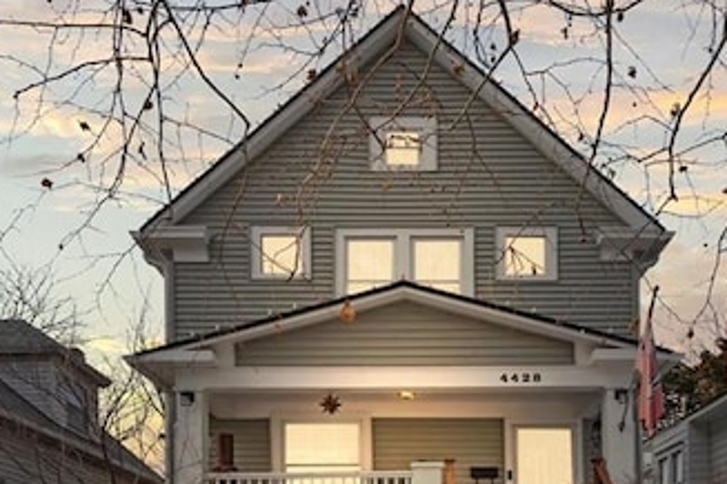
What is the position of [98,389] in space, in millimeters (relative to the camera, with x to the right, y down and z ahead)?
(-5525, 3096, 28330)

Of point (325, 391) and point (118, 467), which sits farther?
point (118, 467)

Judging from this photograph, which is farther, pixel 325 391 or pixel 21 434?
pixel 21 434

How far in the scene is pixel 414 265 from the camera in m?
18.1

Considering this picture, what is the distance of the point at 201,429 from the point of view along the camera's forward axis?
1533cm

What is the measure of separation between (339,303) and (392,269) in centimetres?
282

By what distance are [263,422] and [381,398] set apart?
170 cm

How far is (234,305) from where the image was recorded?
58.1ft

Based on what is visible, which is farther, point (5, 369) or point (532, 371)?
point (5, 369)

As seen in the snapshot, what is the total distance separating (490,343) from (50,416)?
13631 mm

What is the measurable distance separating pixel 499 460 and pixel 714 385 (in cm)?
1581

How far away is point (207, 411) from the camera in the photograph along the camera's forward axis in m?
16.1

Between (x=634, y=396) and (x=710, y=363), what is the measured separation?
17.2 metres

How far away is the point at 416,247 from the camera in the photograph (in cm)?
1818

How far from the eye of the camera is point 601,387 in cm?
1564

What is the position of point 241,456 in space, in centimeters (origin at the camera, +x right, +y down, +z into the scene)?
(-161, 282, 1773)

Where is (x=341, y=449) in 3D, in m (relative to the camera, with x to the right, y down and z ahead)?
(-0.29, 2.71, 17.50)

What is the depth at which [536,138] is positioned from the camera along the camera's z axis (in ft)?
60.1

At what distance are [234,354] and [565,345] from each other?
12.8 feet

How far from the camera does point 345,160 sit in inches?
708

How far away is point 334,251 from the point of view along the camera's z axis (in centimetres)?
1807
